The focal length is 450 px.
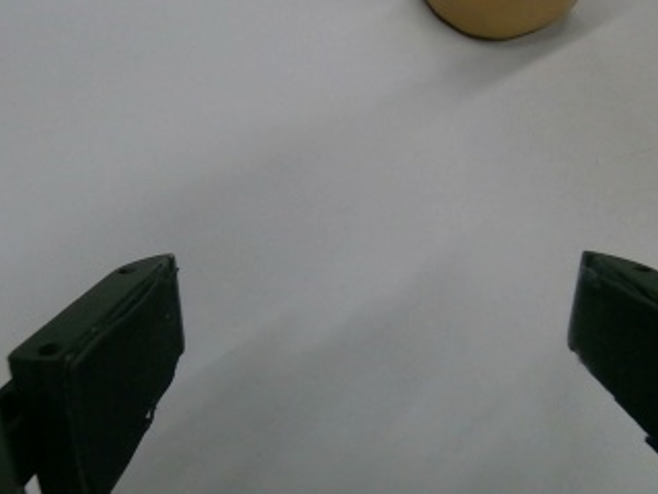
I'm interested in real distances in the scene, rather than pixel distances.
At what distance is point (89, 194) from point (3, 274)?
0.118 ft

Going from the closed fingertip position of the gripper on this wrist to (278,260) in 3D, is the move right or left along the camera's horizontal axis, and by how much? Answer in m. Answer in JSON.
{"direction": "left", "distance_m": 0.026}

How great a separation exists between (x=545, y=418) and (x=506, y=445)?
0.55 inches

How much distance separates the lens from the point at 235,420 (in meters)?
0.12

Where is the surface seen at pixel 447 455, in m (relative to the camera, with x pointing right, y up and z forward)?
(0.030, -0.054, 0.114)

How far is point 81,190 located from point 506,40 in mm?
199

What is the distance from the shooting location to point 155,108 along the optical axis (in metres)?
0.17

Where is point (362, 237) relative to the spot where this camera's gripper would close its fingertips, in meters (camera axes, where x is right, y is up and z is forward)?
(0.001, 0.010, 0.036)

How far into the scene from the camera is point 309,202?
0.508ft

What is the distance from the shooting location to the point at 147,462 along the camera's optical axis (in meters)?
0.11

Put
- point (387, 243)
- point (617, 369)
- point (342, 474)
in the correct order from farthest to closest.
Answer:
point (387, 243) → point (342, 474) → point (617, 369)

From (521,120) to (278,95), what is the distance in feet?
0.33

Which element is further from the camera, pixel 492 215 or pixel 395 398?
pixel 492 215

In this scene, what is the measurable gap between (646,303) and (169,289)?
85mm

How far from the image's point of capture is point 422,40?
0.21m

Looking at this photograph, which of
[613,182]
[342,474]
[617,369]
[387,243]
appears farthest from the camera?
[613,182]

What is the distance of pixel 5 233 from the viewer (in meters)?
0.14

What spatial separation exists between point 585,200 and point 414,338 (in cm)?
8.8

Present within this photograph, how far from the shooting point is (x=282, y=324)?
131mm

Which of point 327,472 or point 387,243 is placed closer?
point 327,472

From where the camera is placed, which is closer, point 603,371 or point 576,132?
point 603,371

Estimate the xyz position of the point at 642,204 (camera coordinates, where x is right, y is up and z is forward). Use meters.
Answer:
(0.116, 0.016, 0.163)

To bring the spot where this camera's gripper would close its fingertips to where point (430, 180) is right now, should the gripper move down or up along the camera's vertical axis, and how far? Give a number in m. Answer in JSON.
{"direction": "up", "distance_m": 0.031}

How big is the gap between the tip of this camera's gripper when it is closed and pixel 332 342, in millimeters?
28

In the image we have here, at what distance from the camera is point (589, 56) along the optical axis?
21.1cm

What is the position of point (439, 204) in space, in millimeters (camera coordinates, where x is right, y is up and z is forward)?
(39, 15, 158)

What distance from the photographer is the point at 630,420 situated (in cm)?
12.1
